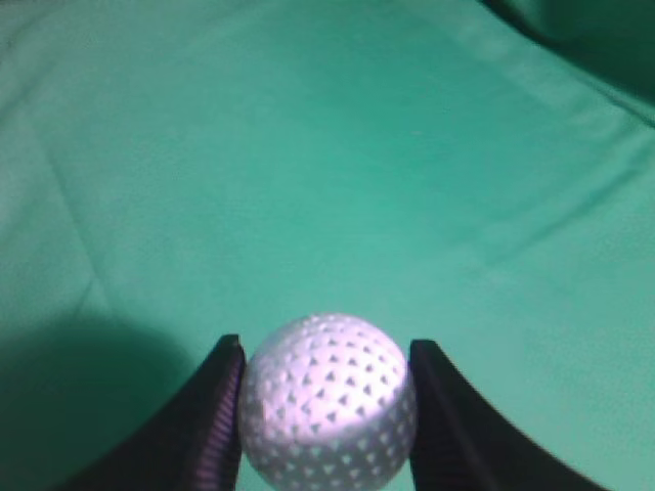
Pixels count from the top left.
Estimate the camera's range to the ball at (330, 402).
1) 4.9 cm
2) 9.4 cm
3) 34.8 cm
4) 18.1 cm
2)
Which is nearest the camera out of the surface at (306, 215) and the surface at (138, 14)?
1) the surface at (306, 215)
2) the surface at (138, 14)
1)
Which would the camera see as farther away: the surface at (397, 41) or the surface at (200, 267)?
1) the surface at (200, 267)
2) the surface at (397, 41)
2)
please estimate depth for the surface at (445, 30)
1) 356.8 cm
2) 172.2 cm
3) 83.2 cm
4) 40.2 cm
4)
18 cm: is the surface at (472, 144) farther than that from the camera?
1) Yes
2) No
1)
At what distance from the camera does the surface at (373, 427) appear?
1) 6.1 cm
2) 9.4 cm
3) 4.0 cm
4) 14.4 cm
2)
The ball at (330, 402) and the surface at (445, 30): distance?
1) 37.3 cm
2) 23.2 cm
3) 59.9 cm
1)
